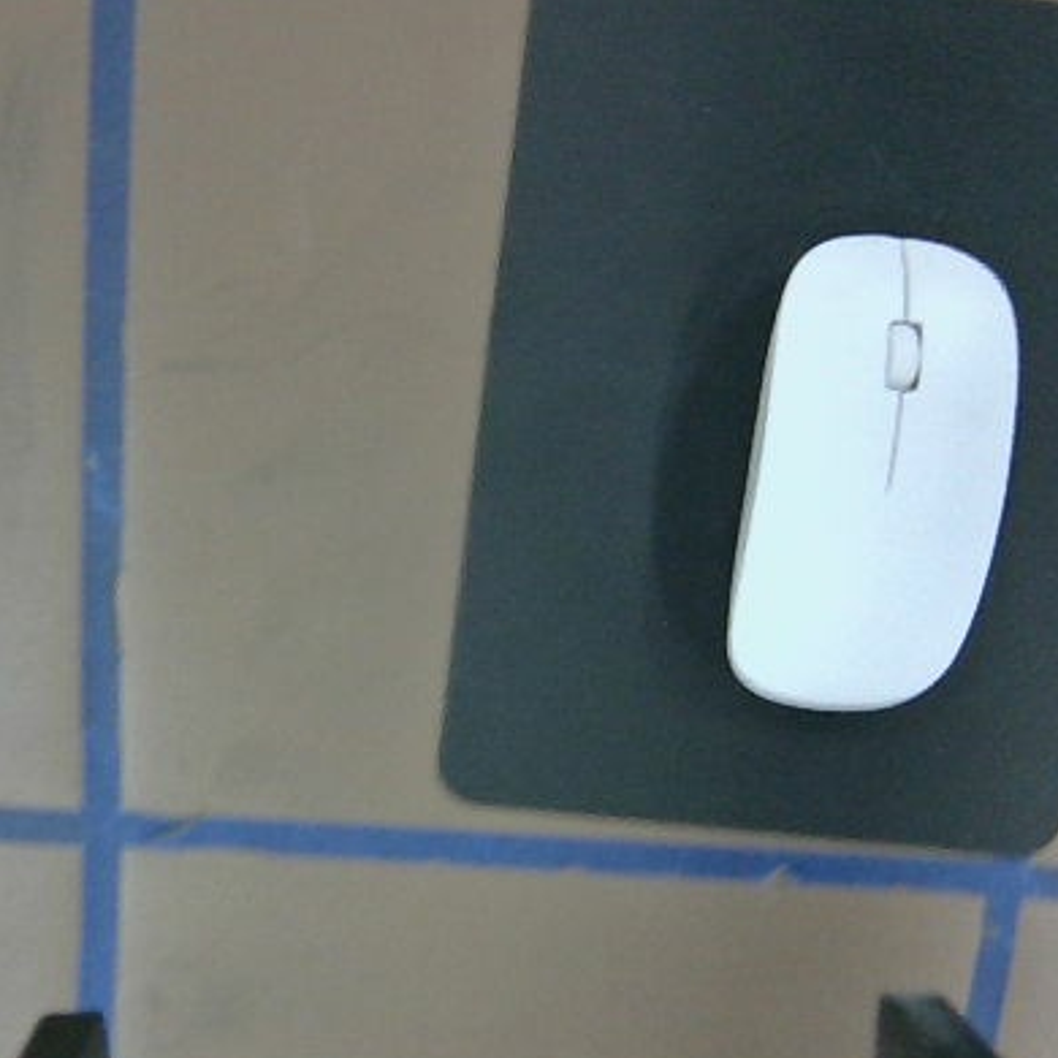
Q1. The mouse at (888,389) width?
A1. About 0.061 m.

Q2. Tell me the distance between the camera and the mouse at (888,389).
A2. 0.286 m or so.

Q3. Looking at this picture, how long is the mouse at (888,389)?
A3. Looks like 0.111 m.

